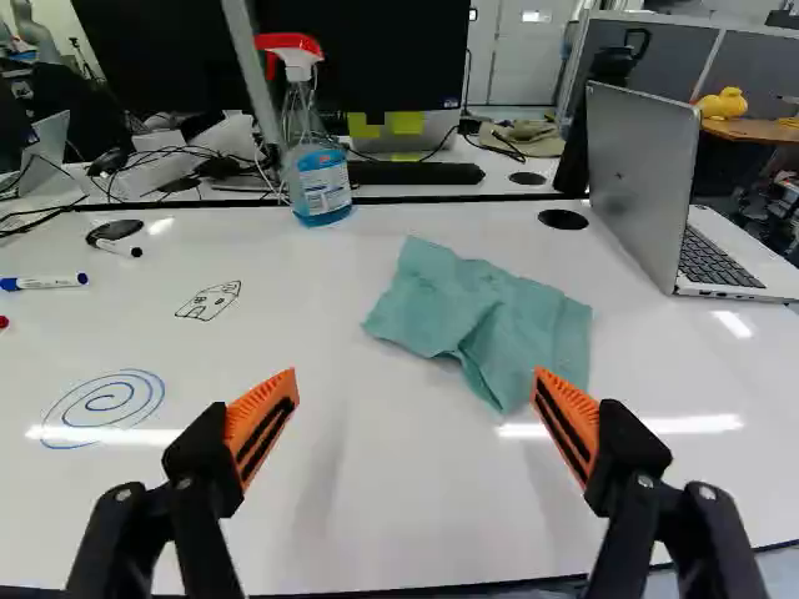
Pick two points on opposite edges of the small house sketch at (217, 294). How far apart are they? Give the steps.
Actual span ≈ 7.7 cm
Endpoints: (188, 319), (236, 280)
Span in pixels = √((236 − 188)² + (319 − 280)²) = 62 px
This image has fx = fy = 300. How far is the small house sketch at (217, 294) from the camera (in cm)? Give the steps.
Depth = focal length × actual span ÷ span in pixels = 300 × 7.7 ÷ 62 = 37.3 cm
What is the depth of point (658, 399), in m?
0.270
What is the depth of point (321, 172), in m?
0.495
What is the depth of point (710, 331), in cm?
33.4
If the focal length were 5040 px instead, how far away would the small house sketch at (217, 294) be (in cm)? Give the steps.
Depth = focal length × actual span ÷ span in pixels = 5040 × 7.7 ÷ 62 = 625.9 cm
